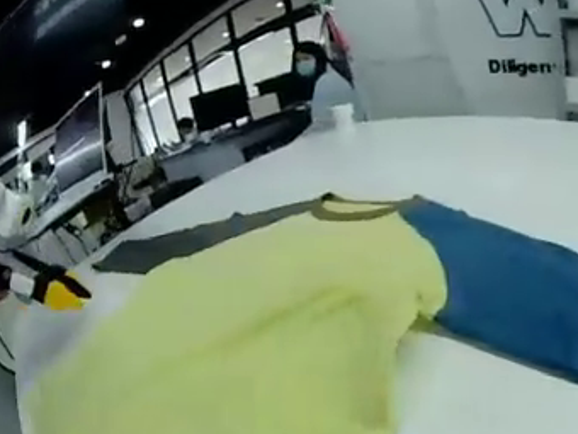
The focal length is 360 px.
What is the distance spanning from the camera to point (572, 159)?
43.7 cm

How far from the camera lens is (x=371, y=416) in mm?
148

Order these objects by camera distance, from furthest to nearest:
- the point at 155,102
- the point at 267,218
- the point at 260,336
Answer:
the point at 155,102 → the point at 267,218 → the point at 260,336

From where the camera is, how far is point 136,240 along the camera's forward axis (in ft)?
2.093

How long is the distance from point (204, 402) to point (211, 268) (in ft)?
0.638

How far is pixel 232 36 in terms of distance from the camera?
4.446 metres

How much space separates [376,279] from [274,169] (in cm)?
57.9

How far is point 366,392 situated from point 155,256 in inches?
16.37

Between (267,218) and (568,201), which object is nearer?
(568,201)

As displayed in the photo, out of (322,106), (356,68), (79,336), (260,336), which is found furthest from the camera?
(322,106)

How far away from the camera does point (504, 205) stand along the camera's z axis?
13.03 inches

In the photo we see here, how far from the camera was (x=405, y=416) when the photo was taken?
145mm

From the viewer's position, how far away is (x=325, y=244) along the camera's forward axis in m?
0.343

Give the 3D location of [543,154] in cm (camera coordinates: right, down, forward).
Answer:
(40.1, -13.1, 48.4)

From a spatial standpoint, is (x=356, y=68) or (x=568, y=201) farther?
(x=356, y=68)

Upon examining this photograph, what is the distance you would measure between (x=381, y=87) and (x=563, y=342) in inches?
50.53

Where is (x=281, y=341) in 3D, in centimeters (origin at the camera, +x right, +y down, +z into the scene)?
(-0.7, 8.0, 22.5)

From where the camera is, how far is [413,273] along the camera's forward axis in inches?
9.78

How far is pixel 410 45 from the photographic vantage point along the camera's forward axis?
2362mm

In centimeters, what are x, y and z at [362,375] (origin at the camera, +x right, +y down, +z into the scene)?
(3.7, 8.3, 17.3)

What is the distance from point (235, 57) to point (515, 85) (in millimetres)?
3567

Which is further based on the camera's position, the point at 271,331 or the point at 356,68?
the point at 356,68

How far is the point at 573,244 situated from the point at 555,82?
244.7cm
